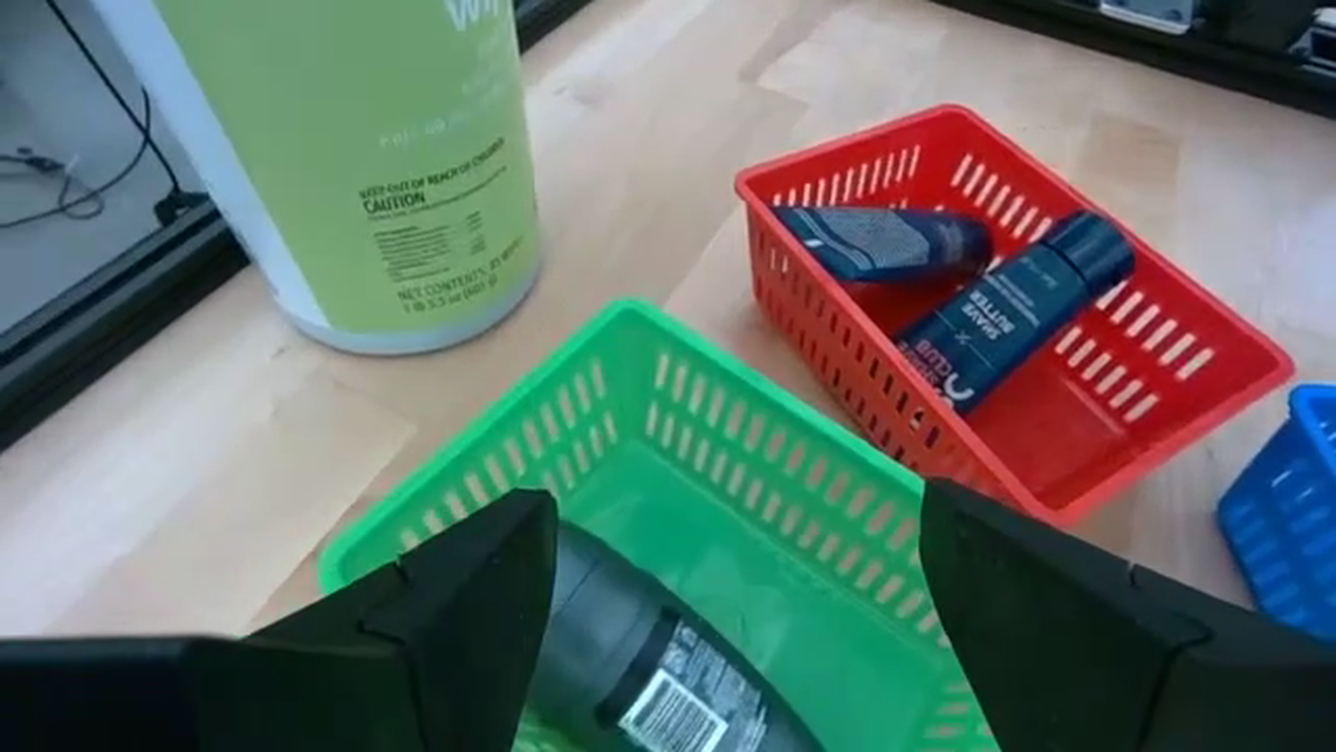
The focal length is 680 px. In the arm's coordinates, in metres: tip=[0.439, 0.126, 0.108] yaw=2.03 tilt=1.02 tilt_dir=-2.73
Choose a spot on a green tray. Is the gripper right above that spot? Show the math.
Green tray: pixel (717, 479)
Spot straight below the gripper: (692, 649)
Gap right in the picture ~ 0.012 m
Gap up in the picture ~ 0.063 m
Picture right, in the arm's axes = (cos(yaw), sin(yaw)) = (cos(2.03), sin(2.03)) = (-0.443, 0.896)
Picture up, in the arm's axes = (-sin(yaw), cos(yaw)) = (-0.896, -0.443)
Move = gap right * picture right + gap up * picture up = 0.012 * (-0.443, 0.896) + 0.063 * (-0.896, -0.443) = (-0.062, -0.017) m
Goal = tip + move = (0.439, 0.126) + (-0.062, -0.017) = (0.377, 0.109) m
Distance to move = sqrt((-0.062)**2 + (-0.017)**2) = 0.064 m
Lined up (within 0.02 m)? 0.064 >= 0.02, so no
